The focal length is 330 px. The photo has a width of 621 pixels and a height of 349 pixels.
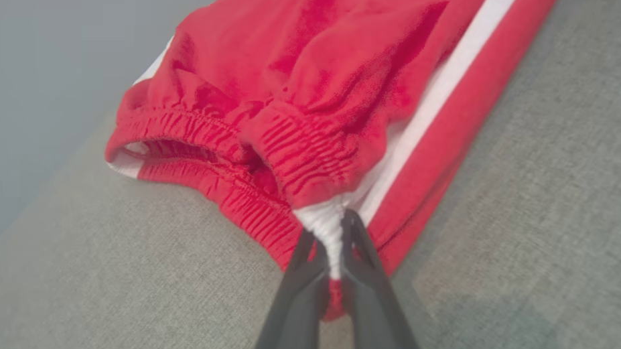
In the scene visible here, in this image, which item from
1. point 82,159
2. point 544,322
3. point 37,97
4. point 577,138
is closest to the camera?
point 544,322

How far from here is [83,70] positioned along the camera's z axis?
19.11 inches

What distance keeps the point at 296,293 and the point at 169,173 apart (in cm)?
15.2

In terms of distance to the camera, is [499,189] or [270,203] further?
[270,203]

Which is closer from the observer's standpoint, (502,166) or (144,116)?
(502,166)

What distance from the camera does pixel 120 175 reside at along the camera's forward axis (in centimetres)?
22.9

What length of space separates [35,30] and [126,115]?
1.201ft

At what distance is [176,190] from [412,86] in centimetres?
14.2

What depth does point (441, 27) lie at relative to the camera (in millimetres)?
146

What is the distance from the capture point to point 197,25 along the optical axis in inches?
9.20

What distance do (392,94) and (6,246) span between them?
0.998ft

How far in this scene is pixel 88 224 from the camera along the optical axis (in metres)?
0.219

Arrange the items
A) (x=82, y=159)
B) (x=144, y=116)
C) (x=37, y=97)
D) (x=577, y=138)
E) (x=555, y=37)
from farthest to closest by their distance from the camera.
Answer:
(x=37, y=97) > (x=82, y=159) > (x=144, y=116) > (x=555, y=37) > (x=577, y=138)

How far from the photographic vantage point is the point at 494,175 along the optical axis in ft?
0.421

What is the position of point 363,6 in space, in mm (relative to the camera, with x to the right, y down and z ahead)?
(30, -94, 188)

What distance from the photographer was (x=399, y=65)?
0.136 m

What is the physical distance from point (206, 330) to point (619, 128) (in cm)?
19.2

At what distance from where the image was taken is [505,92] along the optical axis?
0.142 m

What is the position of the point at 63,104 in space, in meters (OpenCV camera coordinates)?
(-0.343, -0.098, 0.486)

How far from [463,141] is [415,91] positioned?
0.094ft

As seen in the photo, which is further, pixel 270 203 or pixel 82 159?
pixel 82 159

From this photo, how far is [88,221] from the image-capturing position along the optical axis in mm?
221

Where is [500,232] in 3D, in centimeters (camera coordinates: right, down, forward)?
(7.2, 2.2, 11.9)
